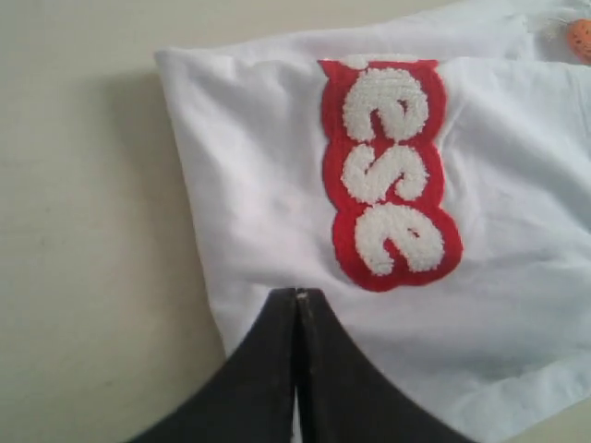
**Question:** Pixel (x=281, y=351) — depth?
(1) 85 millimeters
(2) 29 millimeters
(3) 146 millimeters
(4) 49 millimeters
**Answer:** (1) 85 millimeters

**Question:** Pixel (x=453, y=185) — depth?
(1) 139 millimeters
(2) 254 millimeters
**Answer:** (2) 254 millimeters

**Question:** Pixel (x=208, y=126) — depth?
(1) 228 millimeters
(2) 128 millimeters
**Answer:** (1) 228 millimeters

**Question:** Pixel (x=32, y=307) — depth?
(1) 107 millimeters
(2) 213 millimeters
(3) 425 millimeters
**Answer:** (2) 213 millimeters

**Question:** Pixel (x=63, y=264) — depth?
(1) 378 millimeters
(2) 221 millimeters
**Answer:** (2) 221 millimeters

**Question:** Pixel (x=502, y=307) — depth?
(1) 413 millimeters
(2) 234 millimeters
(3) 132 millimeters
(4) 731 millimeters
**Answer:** (2) 234 millimeters

